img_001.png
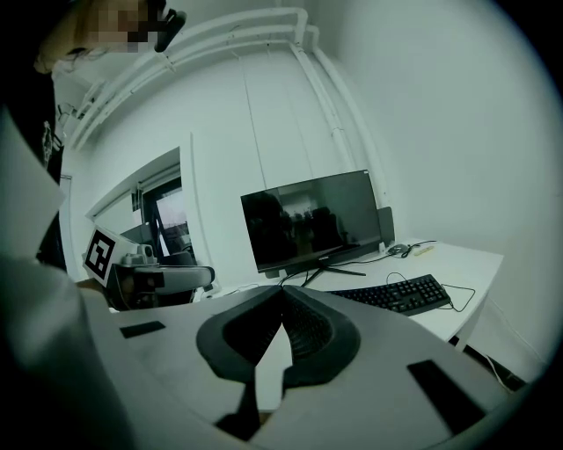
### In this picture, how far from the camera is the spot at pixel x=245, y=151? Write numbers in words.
eighty-one centimetres

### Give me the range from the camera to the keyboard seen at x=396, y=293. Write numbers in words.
thirty-one centimetres

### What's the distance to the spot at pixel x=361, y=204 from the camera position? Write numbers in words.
fifty-seven centimetres

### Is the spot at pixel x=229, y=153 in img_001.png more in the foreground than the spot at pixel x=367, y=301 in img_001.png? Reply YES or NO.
NO

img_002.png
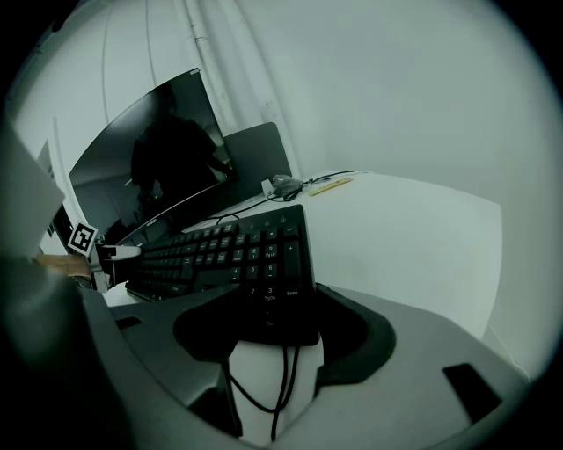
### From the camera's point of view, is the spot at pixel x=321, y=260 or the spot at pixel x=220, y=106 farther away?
the spot at pixel x=220, y=106

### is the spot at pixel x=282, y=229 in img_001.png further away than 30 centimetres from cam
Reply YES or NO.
YES

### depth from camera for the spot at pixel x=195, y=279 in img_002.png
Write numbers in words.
ten centimetres

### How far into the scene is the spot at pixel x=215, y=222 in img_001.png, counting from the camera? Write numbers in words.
eighty-one centimetres

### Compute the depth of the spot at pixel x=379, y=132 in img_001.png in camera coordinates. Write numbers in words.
seventy-three centimetres

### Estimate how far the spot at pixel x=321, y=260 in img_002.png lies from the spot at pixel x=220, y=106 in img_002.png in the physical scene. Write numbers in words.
sixty-five centimetres

